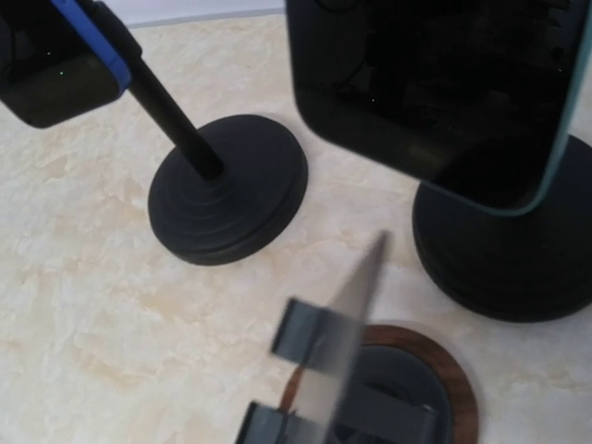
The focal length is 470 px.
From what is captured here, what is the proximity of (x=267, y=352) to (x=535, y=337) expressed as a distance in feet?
0.441

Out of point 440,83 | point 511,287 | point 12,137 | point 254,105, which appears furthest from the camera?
point 12,137

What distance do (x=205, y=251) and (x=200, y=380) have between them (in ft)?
0.249

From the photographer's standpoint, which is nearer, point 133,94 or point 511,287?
point 511,287

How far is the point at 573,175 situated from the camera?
0.219m

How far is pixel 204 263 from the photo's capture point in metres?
0.286

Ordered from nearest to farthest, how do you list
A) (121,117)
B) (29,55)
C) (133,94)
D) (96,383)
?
(29,55), (133,94), (96,383), (121,117)

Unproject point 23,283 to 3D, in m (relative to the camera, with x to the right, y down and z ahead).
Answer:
(-0.212, 0.048, 0.342)

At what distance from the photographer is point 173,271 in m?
0.296

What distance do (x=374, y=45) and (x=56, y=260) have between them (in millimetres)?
321

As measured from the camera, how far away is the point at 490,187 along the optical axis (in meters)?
0.099

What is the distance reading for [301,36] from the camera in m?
0.111

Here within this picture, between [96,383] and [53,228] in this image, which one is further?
[53,228]

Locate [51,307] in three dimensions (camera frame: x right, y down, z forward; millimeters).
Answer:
(-174, 62, 318)

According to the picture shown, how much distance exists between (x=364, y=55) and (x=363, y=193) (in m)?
0.178

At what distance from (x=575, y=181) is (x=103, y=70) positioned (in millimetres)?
223

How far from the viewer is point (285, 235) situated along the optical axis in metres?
0.281

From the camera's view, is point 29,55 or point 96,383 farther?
point 96,383

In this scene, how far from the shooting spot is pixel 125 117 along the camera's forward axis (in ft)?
1.326

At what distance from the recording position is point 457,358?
8.32 inches

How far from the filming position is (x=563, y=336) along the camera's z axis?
0.198m

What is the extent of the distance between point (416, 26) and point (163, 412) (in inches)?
9.29

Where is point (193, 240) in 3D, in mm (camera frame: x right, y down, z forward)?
(-59, 11, 284)
